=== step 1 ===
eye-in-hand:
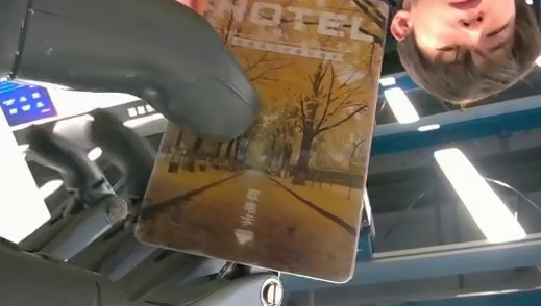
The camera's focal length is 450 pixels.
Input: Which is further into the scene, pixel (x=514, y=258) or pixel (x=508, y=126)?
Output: Pixel (x=508, y=126)
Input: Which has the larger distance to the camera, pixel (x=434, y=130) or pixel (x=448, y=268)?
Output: Pixel (x=434, y=130)
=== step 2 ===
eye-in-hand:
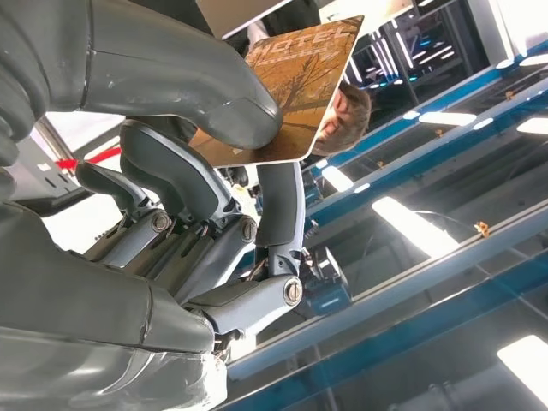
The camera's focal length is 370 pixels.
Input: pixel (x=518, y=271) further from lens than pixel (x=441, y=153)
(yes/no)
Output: No
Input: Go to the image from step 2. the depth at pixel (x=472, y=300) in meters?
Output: Roughly 2.38 meters
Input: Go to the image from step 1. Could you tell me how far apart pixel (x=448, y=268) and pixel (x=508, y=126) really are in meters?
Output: Roughly 2.41 meters
